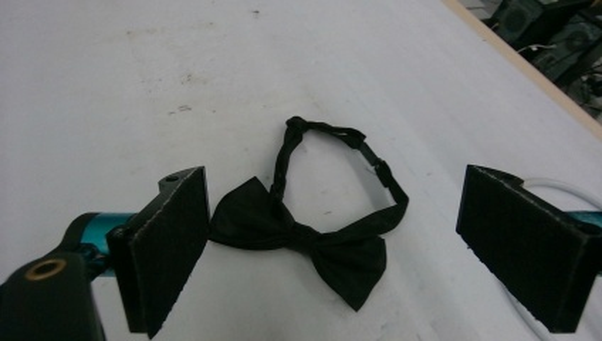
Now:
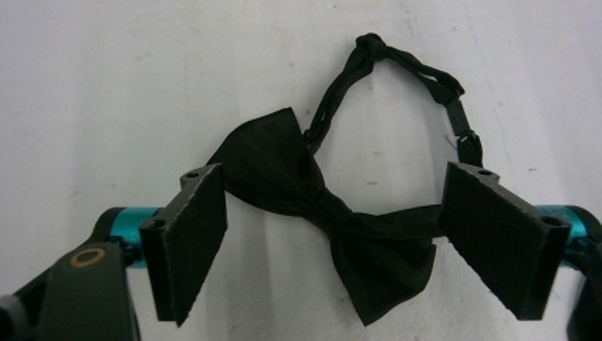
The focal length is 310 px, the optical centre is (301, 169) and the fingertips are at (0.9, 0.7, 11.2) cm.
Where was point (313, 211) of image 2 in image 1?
[292, 238]
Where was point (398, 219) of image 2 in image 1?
[353, 228]
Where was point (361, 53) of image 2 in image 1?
[291, 130]
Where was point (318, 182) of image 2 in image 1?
[290, 218]
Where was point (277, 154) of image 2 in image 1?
[254, 208]
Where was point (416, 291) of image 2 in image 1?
[381, 271]
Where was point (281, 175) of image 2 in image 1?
[262, 221]
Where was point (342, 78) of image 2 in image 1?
[284, 149]
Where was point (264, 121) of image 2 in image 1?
[239, 190]
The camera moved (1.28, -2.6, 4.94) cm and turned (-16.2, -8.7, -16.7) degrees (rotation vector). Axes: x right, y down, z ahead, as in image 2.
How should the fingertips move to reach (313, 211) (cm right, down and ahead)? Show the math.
In image 1: (292, 238)
Lens distortion: small
With the camera's turn undone = (292, 238) rotated by (16.2, 8.7, 16.7) degrees = (332, 152)
Shift in y = 152 − 211 = -59 px
Pixels from centre = 152 − 169 = -17 px
Depth = (focal length × move down − pixels from centre × move ahead) / shift = (310 × (-2.6) − (-17) × 4.94) / (-59) = (-806 − (-83.98)) / (-59) = -722.02 / (-59) = 12.2 cm
Right of the camera = (x − centre x) × depth / focal length = (313 − 301) × 12.2 / 310 = 0.5 cm
Down from the camera = (y − centre y) × depth / focal length = (211 − 169) × 12.2 / 310 = 1.7 cm
Offset = (right, down, depth) − fingertips = (0.5, 1.7, 12.2) − (0.9, 0.7, 11.2) = (-0.4, 1.0, 1.0) cm
Between the fingers? maybe
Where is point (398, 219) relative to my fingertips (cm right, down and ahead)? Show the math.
In image 1: (353, 228)
Lens distortion: small
With the camera's turn undone = (353, 228) rotated by (16.2, 8.7, 16.7) degrees = (394, 161)
Shift in y = 161 − 219 = -58 px
Pixels from centre = 161 − 169 = -8 px
Depth = (focal length × move down − pixels from centre × move ahead) / shift = (310 × (-2.6) − (-8) × 4.94) / (-58) = (-806 − (-39.52)) / (-58) = -766.48 / (-58) = 13.2 cm
Right of the camera = (x − centre x) × depth / focal length = (398 − 301) × 13.2 / 310 = 4.1 cm
Down from the camera = (y − centre y) × depth / focal length = (219 − 169) × 13.2 / 310 = 2.1 cm
Offset = (right, down, depth) − fingertips = (4.1, 2.1, 13.2) − (0.9, 0.7, 11.2) = (3.2, 1.4, 2.0) cm
Between the fingers? no
